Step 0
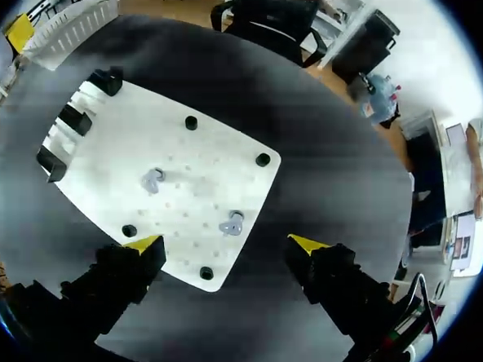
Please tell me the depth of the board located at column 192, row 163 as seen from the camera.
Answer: 159 mm
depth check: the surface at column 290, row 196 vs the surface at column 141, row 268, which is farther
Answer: the surface at column 290, row 196
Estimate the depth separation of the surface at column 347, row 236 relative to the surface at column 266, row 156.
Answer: 29 mm
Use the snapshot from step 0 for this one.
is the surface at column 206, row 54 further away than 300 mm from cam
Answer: no
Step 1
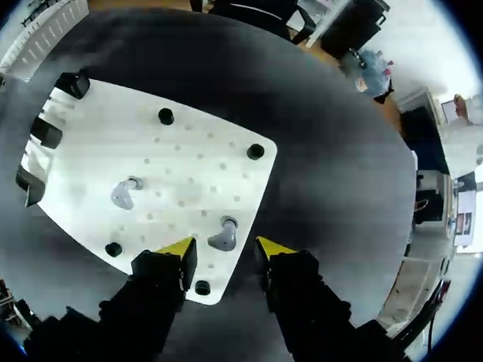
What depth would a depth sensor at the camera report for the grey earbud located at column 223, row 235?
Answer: 103 mm
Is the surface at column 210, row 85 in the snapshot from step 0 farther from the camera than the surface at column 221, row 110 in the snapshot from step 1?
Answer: yes
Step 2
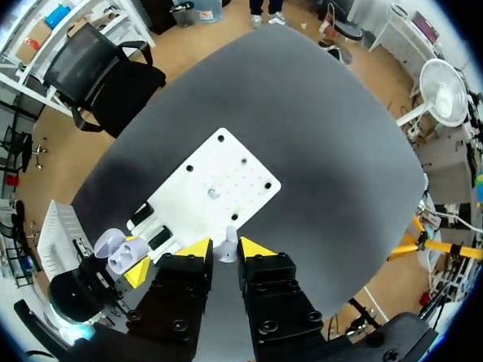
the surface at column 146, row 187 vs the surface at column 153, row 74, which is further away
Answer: the surface at column 153, row 74
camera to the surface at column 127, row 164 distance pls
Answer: 329 mm
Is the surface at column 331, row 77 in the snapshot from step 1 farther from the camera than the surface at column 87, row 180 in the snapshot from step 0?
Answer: yes
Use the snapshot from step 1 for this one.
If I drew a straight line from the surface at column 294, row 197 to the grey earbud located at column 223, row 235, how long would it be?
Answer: 85 mm
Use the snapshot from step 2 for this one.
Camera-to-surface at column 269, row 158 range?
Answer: 315 mm
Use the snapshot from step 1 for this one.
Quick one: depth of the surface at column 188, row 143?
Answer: 135 mm
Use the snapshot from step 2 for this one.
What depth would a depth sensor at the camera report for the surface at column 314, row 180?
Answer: 308 mm
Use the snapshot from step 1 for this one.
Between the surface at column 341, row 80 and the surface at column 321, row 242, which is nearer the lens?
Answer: the surface at column 321, row 242
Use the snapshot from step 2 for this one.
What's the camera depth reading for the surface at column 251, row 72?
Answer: 335 mm
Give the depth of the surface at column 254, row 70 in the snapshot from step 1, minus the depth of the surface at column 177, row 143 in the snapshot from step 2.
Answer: -161 mm
